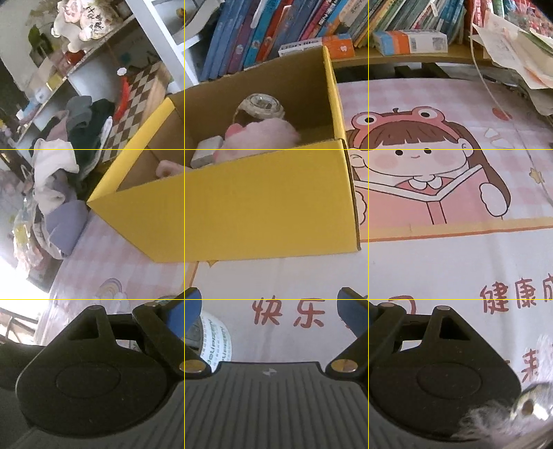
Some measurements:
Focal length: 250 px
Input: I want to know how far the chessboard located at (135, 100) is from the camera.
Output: 48.5 centimetres
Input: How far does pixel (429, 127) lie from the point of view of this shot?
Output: 27.4 centimetres
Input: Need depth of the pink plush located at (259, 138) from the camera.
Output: 25.0 centimetres
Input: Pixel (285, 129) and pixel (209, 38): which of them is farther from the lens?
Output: pixel (209, 38)
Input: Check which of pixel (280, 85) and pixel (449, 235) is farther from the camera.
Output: pixel (280, 85)
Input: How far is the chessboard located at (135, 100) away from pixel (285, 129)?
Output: 42.8 centimetres
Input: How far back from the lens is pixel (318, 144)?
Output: 13.1 centimetres
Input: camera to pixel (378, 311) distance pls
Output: 9.5 centimetres
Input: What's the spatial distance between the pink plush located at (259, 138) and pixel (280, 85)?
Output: 10.9 centimetres
